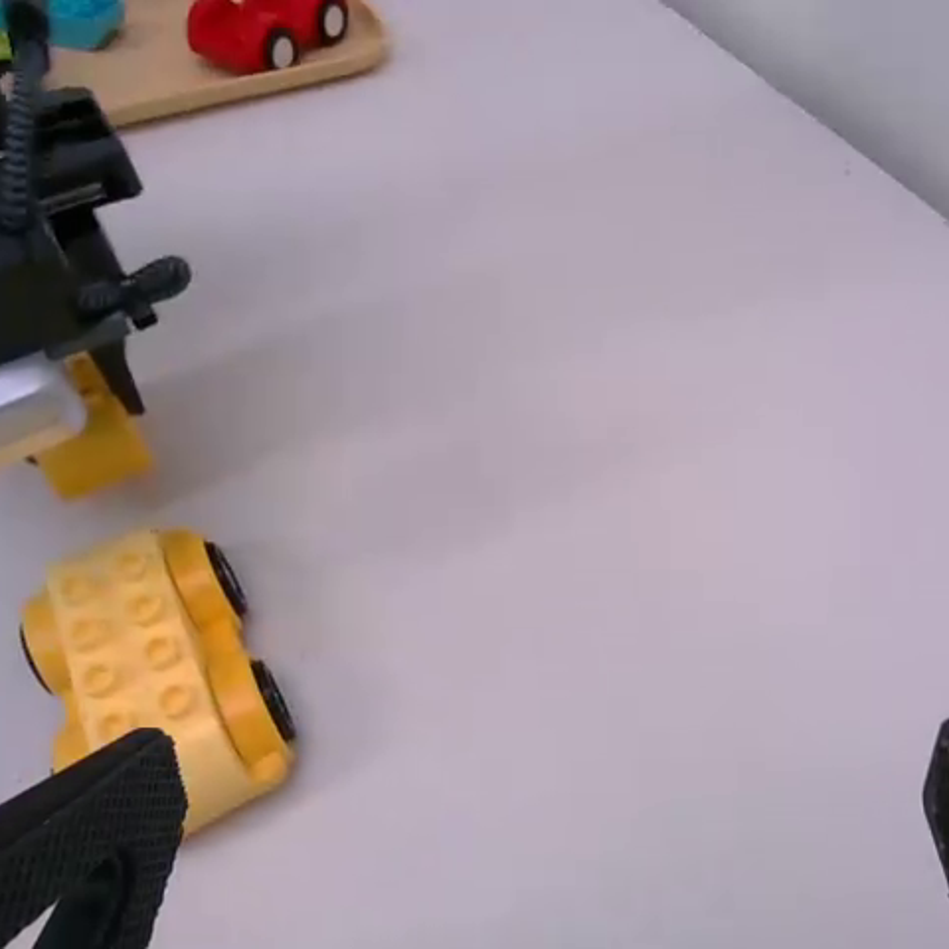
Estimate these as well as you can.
Sideways move to line up with the yellow car at (133, 623), please.
a: 0.12 meters left b: 0.12 meters right
=> a: 0.12 meters left
How far in front of the tool tip does the yellow car at (133, 623) sit along the tool axis, ignoring sideways offset?
a: 0.53 meters b: 0.11 meters c: 0.24 meters d: 1.17 meters
=> b: 0.11 meters
